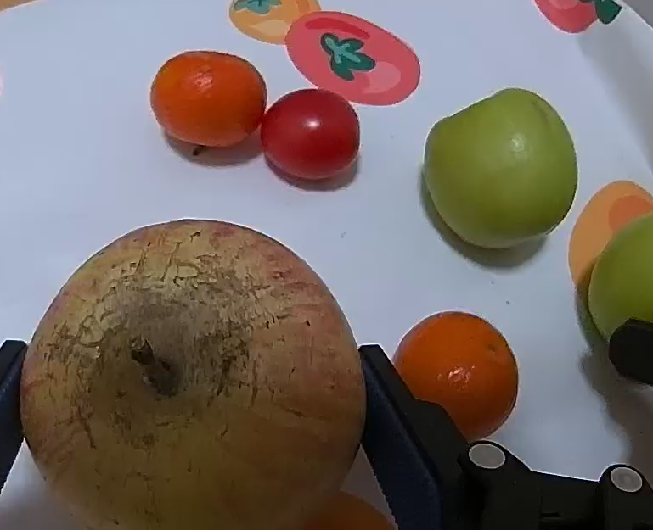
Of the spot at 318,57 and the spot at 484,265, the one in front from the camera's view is the spot at 484,265.
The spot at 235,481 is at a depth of 3.1 in.
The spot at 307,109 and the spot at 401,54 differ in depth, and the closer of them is the spot at 307,109.
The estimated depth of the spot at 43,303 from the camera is 5.6 in.
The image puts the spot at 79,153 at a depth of 6.6 in.
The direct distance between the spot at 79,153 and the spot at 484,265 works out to 5.9 in.
